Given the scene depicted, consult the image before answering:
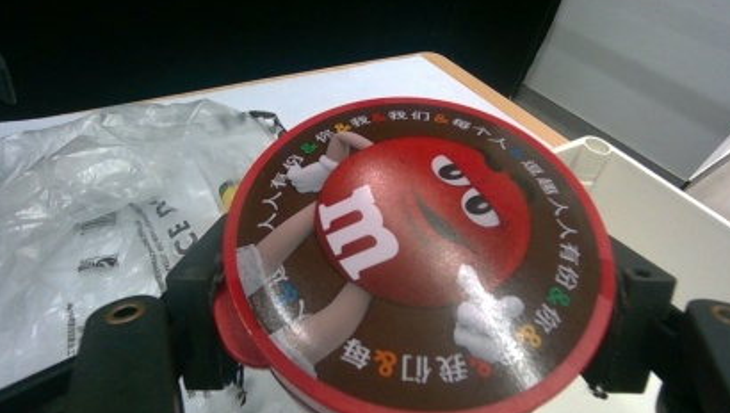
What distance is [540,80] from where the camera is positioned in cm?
166.6

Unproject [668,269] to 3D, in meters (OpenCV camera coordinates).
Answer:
(0.187, 0.039, 0.237)

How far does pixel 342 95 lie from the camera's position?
1.357 ft

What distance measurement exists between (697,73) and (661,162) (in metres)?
0.31

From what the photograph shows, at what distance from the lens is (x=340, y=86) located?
428 mm

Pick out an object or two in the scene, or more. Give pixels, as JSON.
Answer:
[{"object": "printed lid", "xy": [417, 251]}]

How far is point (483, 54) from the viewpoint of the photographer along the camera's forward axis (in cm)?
127.9

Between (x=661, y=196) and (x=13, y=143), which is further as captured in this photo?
(x=13, y=143)

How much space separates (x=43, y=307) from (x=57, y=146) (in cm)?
12.4

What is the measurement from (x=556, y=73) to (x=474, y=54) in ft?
1.83

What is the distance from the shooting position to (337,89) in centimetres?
42.1

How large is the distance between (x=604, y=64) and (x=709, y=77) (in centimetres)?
31.8

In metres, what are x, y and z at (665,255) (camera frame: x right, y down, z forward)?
(0.184, 0.030, 0.237)

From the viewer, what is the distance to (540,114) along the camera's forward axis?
1.59 metres

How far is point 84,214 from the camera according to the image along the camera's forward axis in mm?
222

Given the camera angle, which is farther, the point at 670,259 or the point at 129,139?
the point at 129,139

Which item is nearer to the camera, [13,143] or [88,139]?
[88,139]

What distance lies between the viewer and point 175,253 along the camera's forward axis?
23.7cm
